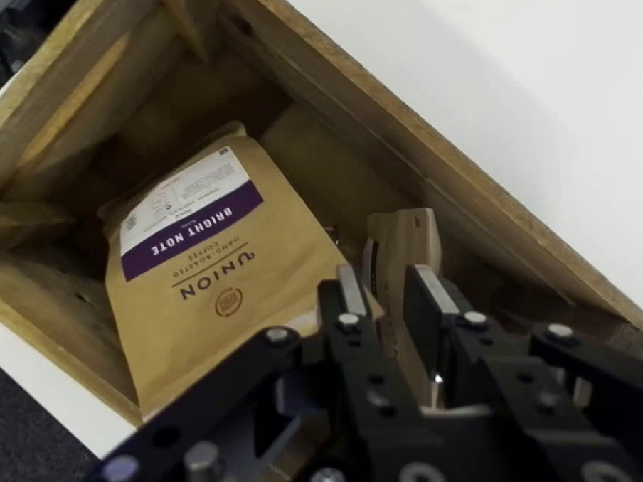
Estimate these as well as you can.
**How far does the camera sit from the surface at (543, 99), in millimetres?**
407

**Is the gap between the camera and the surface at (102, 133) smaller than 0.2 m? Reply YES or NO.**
NO

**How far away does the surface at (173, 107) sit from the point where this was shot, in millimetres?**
373

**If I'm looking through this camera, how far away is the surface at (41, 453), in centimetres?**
113.3

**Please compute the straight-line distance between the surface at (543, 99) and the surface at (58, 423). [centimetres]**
122.1

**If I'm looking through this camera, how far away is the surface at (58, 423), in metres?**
1.132

